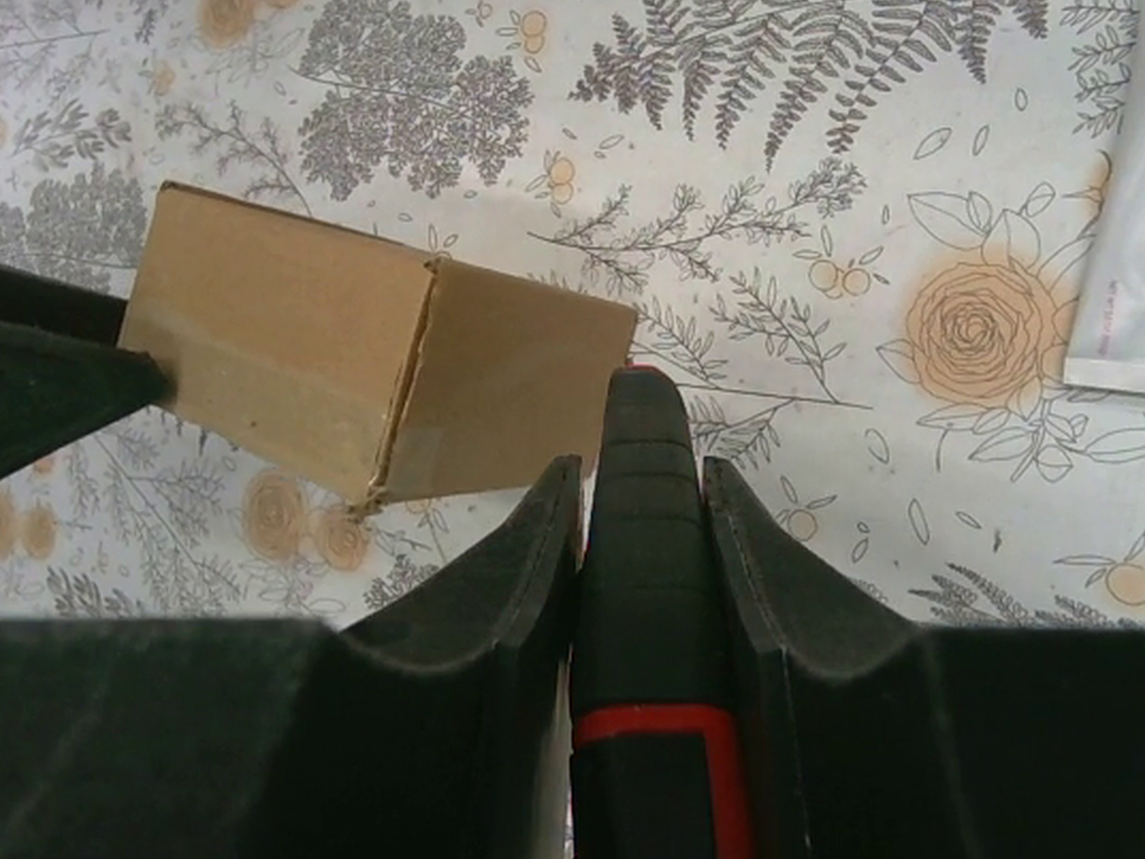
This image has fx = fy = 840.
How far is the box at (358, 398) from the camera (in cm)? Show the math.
Physical size ≈ 6.2 cm
Endpoints: (333, 490), (401, 245)
Size in the image = √((401 − 333)² + (490 − 245)²) = 254 px
Depth = focal length × physical size / size in the image = 840 × 6.2 / 254 = 20.5 cm
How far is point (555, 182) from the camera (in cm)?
30.3
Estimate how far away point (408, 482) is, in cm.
20.6
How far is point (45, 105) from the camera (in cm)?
45.2
